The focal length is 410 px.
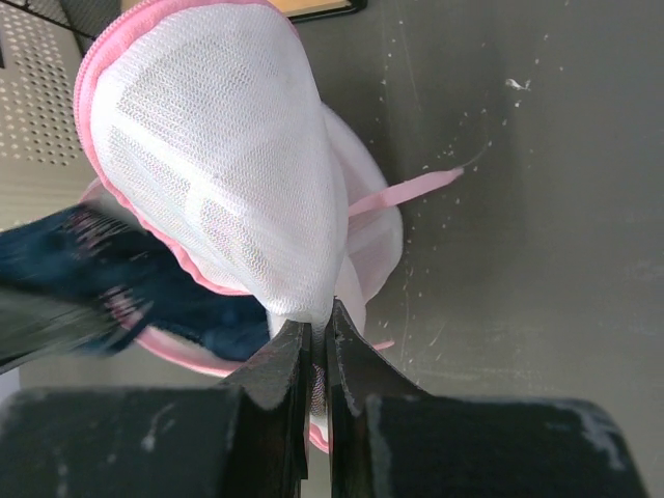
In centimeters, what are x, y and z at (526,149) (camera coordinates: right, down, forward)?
(10.6, -5.6, 22.0)

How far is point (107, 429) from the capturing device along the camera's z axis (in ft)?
0.103

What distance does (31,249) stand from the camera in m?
0.153

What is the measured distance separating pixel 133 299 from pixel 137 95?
107 mm

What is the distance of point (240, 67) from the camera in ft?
0.345

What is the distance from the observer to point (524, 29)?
218 mm

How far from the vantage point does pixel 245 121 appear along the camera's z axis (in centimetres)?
10.6

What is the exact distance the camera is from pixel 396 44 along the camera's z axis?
26.1 cm

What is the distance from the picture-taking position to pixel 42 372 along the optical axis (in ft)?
1.993

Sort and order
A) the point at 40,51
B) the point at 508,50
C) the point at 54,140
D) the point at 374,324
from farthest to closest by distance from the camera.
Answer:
the point at 40,51 > the point at 54,140 > the point at 374,324 > the point at 508,50

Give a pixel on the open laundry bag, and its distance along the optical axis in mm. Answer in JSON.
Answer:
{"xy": [209, 135], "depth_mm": 102}

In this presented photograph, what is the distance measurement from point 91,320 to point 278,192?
99 millimetres

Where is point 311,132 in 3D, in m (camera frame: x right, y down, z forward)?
(-0.006, -0.035, 0.119)

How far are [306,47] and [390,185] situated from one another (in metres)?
0.129

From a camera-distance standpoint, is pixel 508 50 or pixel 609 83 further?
pixel 508 50

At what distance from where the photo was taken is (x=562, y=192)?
211mm

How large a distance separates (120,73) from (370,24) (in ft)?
0.724

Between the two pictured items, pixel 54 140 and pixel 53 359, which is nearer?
pixel 54 140
